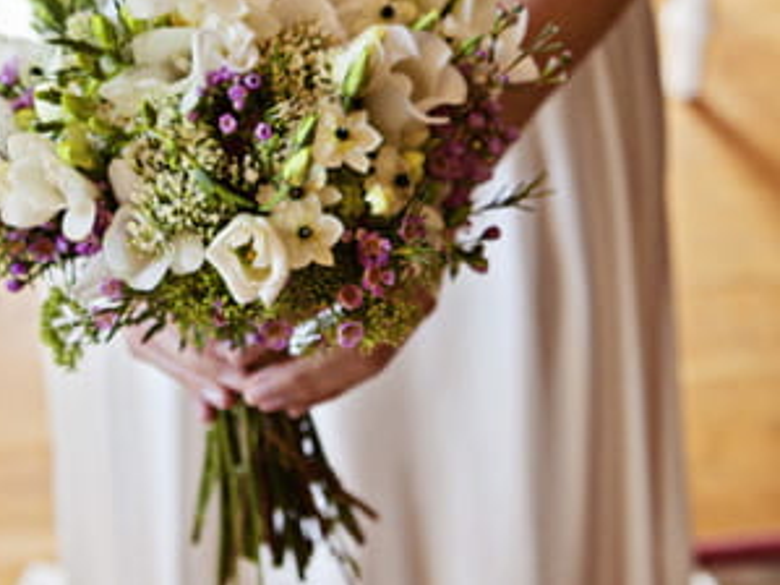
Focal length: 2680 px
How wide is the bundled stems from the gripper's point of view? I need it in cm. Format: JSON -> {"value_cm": 7.2}
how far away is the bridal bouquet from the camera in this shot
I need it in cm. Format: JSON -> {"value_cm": 102.4}
